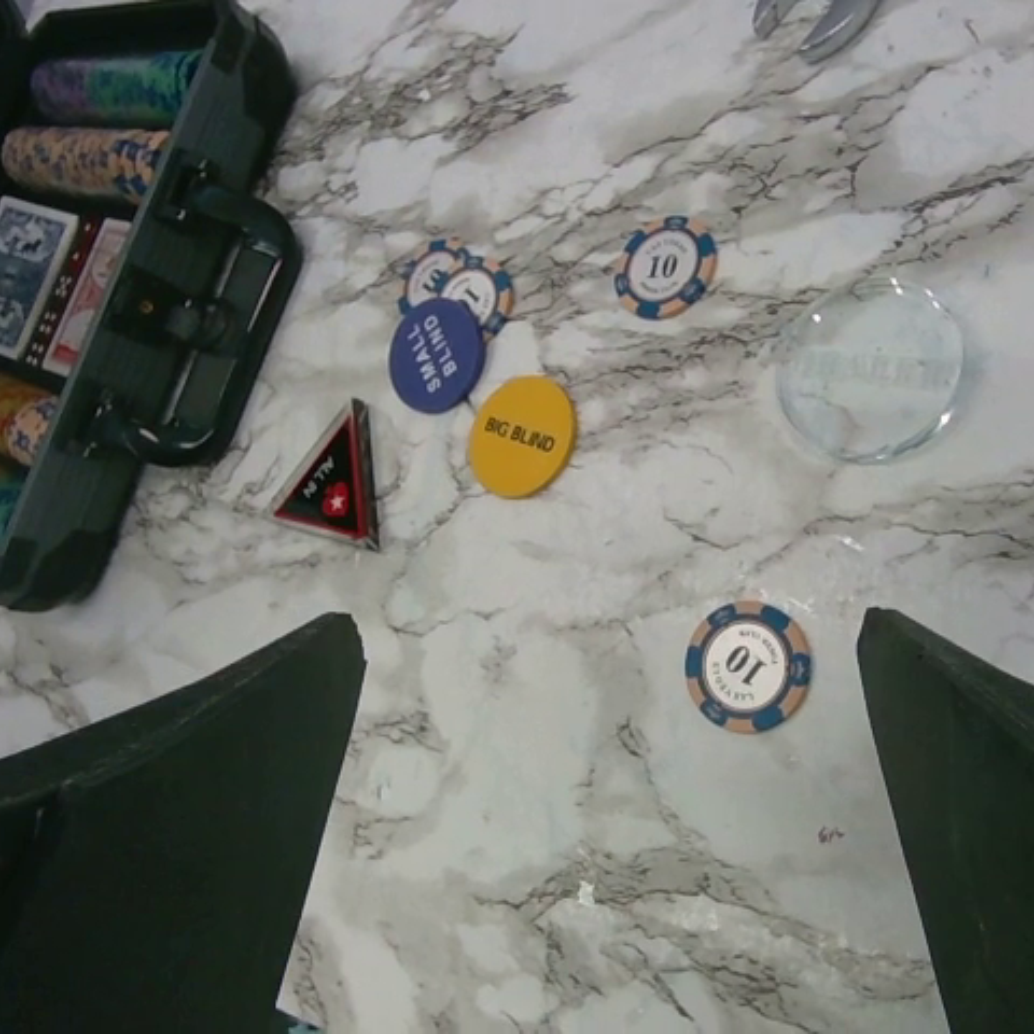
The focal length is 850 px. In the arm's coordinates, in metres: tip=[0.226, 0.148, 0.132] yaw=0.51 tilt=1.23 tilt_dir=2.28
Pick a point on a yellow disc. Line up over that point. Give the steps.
Yellow disc: pixel (524, 425)
Where the gripper would land: (815, 694)
Error right in the picture ≈ -0.103 m
Error up in the picture ≈ 0.105 m
Picture right, in the arm's axes = (cos(yaw), sin(yaw)) = (cos(0.51), sin(0.51)) = (0.873, 0.488)
Picture up, in the arm's axes = (-sin(yaw), cos(yaw)) = (-0.488, 0.873)
Move = error right * picture right + error up * picture up = -0.103 * (0.873, 0.488) + 0.105 * (-0.488, 0.873) = (-0.141, 0.041) m
Goal = tip + move = (0.226, 0.148) + (-0.141, 0.041) = (0.085, 0.189) m
Length of the move = sqrt((-0.141)^2 + 0.041^2) = 0.147 m
Lined up to begin with (within 0.02 m)? 0.147 >= 0.02, so no
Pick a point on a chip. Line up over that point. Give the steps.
Chip: pixel (746, 655)
Where the gripper would land: (815, 694)
Error right in the picture ≈ -0.019 m
Error up in the picture ≈ 0.013 m
Picture right, in the arm's axes = (cos(yaw), sin(yaw)) = (cos(0.51), sin(0.51)) = (0.873, 0.488)
Picture up, in the arm's axes = (-sin(yaw), cos(yaw)) = (-0.488, 0.873)
Move = error right * picture right + error up * picture up = -0.019 * (0.873, 0.488) + 0.013 * (-0.488, 0.873) = (-0.023, 0.002) m
Goal = tip + move = (0.226, 0.148) + (-0.023, 0.002) = (0.203, 0.150) m
Length of the move = sqrt((-0.023)^2 + 0.002^2) = 0.023 m
Lined up to begin with (within 0.02 m)? 0.023 >= 0.02, so no
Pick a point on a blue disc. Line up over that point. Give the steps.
Blue disc: pixel (438, 345)
Where the gripper would land: (815, 694)
Error right in the picture ≈ -0.142 m
Error up in the picture ≈ 0.147 m
Picture right, in the arm's axes = (cos(yaw), sin(yaw)) = (cos(0.51), sin(0.51)) = (0.873, 0.488)
Picture up, in the arm's axes = (-sin(yaw), cos(yaw)) = (-0.488, 0.873)
Move = error right * picture right + error up * picture up = -0.142 * (0.873, 0.488) + 0.147 * (-0.488, 0.873) = (-0.196, 0.059) m
Goal = tip + move = (0.226, 0.148) + (-0.196, 0.059) = (0.030, 0.207) m
Length of the move = sqrt((-0.196)^2 + 0.059^2) = 0.205 m
Lined up to begin with (within 0.02 m)? 0.205 >= 0.02, so no
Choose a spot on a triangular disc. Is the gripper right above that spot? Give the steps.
Triangular disc: pixel (328, 496)
Where the gripper would land: (815, 694)
Error right in the picture ≈ -0.200 m
Error up in the picture ≈ 0.093 m
Picture right, in the arm's axes = (cos(yaw), sin(yaw)) = (cos(0.51), sin(0.51)) = (0.873, 0.488)
Picture up, in the arm's axes = (-sin(yaw), cos(yaw)) = (-0.488, 0.873)
Move = error right * picture right + error up * picture up = -0.200 * (0.873, 0.488) + 0.093 * (-0.488, 0.873) = (-0.220, -0.016) m
Goal = tip + move = (0.226, 0.148) + (-0.220, -0.016) = (0.006, 0.132) m
Length of the move = sqrt((-0.220)^2 + (-0.016)^2) = 0.221 m
Lined up (within 0.02 m)? 0.221 >= 0.02, so no
